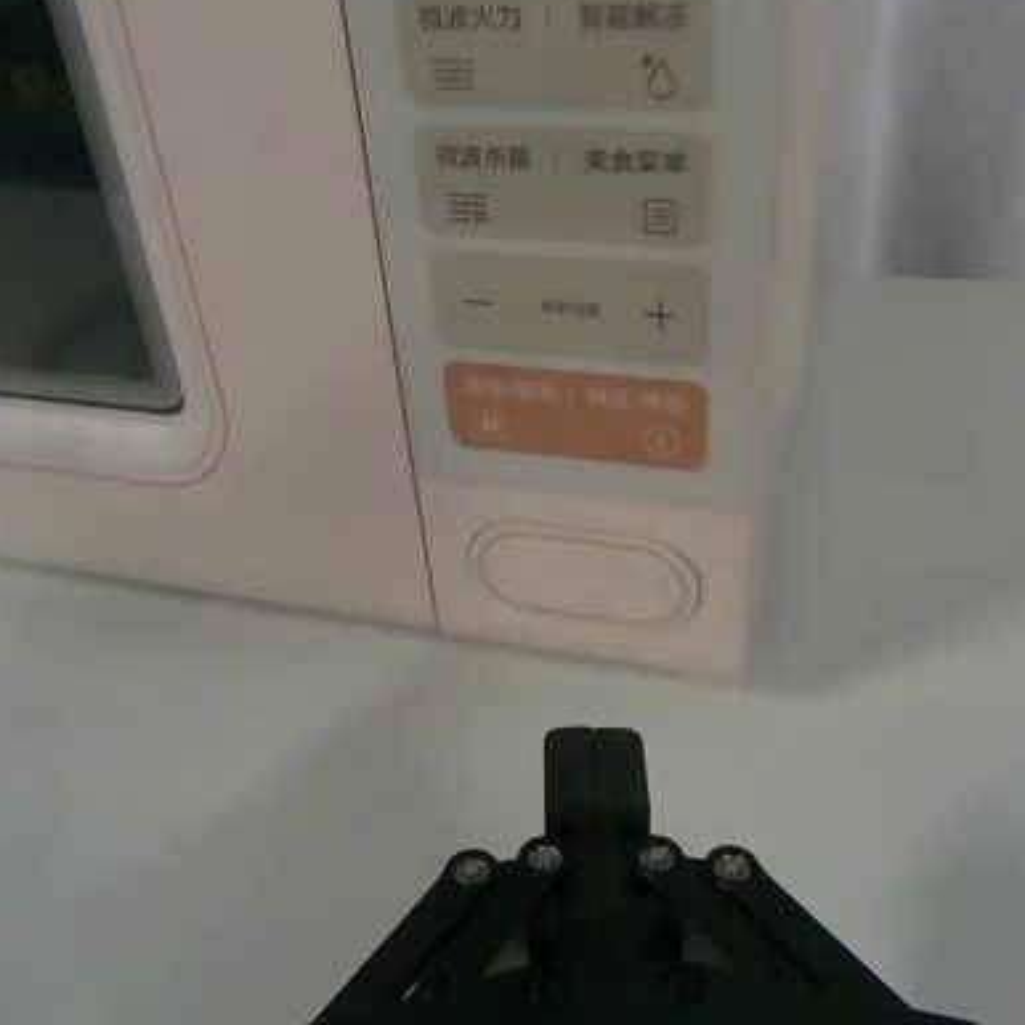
<question>Measure the button for me, longest side.
[A] 58 millimeters
[B] 28 millimeters</question>
<answer>[A] 58 millimeters</answer>
<question>Sanity check: how long is the orange key really?
[A] 119 millimeters
[B] 60 millimeters</question>
<answer>[B] 60 millimeters</answer>
<question>Estimate the distance from the camera to the button.
[A] 510 millimeters
[B] 128 millimeters
[C] 255 millimeters</question>
<answer>[C] 255 millimeters</answer>
<question>The orange key — depth?
[A] 59 millimeters
[B] 455 millimeters
[C] 230 millimeters
[D] 117 millimeters</question>
<answer>[C] 230 millimeters</answer>
